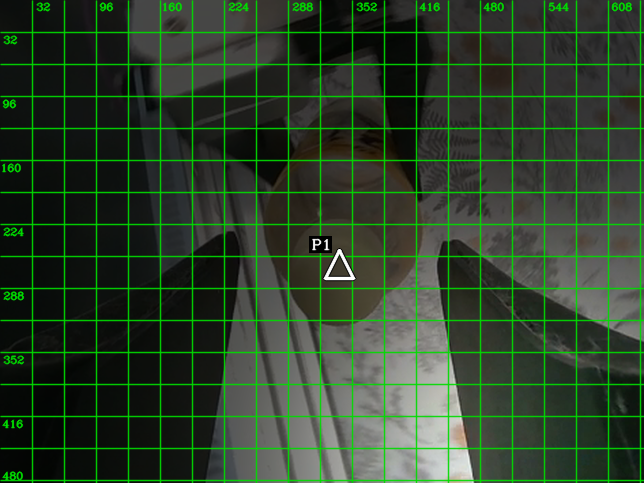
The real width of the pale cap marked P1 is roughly 31 millimeters.
